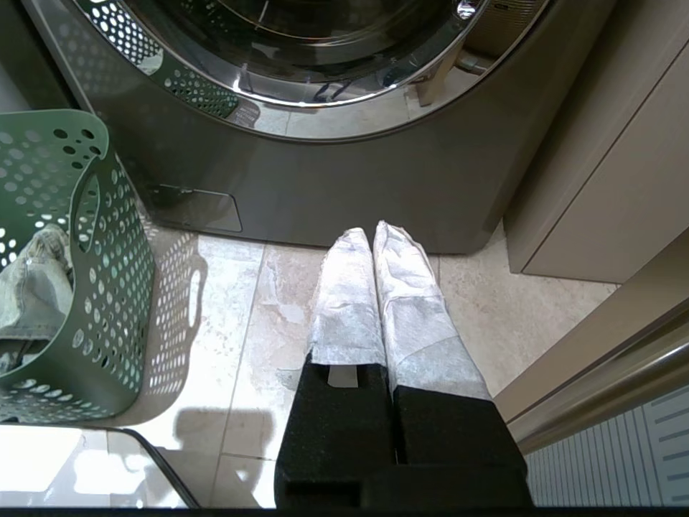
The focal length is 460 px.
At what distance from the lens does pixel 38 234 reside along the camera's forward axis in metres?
0.763

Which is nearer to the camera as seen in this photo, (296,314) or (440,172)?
(440,172)

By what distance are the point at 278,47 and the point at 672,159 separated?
20.16 inches

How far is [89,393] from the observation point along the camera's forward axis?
59.2 cm

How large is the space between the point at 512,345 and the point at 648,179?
330mm

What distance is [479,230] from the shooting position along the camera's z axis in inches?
31.66

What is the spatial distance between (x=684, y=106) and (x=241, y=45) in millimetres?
512

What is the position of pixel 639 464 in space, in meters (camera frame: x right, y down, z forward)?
(0.200, 0.140, 0.318)

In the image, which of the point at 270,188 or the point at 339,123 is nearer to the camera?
the point at 339,123

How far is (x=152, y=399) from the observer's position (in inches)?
29.07

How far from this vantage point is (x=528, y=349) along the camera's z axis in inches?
31.67

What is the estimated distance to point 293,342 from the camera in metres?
0.795

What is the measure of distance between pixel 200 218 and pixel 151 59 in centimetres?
32.9

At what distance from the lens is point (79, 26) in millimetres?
544

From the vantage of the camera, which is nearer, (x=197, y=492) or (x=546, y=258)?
(x=197, y=492)

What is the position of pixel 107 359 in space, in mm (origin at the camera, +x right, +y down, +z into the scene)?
(-311, 131, 601)

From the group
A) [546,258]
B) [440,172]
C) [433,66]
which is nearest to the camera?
[433,66]

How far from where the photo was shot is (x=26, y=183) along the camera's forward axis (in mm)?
724

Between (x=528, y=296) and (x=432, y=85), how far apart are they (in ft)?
1.530

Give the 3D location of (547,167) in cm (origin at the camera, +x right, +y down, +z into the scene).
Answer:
(30.8, -13.9, 71.4)

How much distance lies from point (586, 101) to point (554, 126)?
7.3 centimetres

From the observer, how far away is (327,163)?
0.683 meters

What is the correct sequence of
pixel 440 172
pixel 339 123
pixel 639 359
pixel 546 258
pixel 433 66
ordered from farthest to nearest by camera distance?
pixel 546 258
pixel 440 172
pixel 339 123
pixel 433 66
pixel 639 359
